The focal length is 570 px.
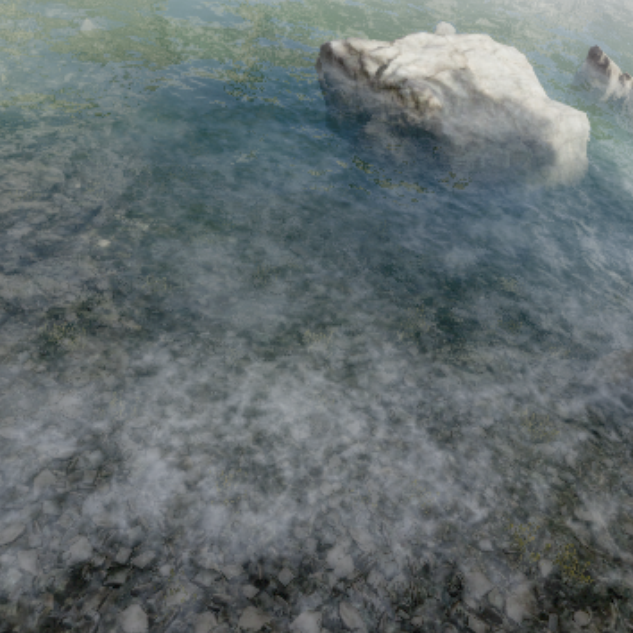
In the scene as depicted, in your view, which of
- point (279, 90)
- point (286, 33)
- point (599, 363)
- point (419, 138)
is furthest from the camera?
point (286, 33)

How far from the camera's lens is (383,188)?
11.4 meters

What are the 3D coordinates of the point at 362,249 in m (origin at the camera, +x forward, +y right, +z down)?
(9.85, 0.81, -1.19)

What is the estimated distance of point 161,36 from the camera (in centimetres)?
1343

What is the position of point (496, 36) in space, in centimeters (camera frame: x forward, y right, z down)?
(1846, 614, -955)

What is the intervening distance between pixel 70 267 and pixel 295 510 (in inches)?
185

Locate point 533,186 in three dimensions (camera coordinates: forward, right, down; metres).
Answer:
(12.76, 5.04, -3.02)

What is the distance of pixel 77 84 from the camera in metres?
11.4

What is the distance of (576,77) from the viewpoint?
617 inches

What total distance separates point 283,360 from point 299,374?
1.02 feet

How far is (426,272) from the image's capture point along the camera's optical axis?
9.77 meters

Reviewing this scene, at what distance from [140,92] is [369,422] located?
868cm

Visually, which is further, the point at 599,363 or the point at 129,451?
the point at 599,363

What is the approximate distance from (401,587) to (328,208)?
22.0 ft

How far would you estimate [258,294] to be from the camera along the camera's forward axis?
337 inches

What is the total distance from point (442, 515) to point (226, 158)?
7571 mm

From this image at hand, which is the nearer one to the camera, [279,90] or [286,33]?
[279,90]

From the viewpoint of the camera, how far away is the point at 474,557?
19.5 feet

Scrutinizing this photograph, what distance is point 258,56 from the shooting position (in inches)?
547

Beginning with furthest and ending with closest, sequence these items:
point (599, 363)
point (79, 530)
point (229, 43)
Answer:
point (229, 43), point (599, 363), point (79, 530)

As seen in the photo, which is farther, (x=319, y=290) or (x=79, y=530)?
(x=319, y=290)

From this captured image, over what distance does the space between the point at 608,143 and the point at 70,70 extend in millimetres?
13871

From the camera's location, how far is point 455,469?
680 cm
